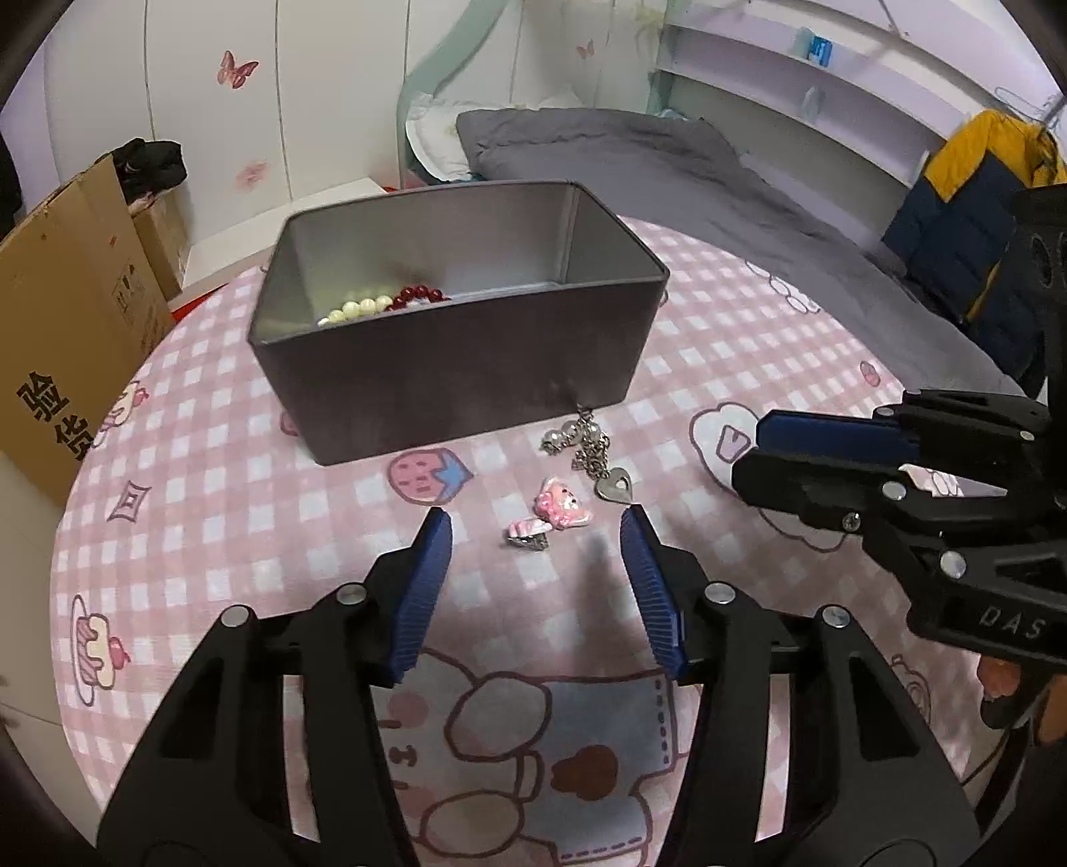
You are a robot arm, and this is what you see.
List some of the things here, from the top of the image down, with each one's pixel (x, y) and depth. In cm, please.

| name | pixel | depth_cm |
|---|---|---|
| white pillow | [432, 133] | 99.6 |
| gray blanket | [683, 176] | 96.4 |
| red bead bracelet | [408, 294] | 19.5 |
| gray storage box | [552, 310] | 12.7 |
| silver chain bracelet | [591, 457] | 16.2 |
| pink bear earring | [556, 507] | 14.4 |

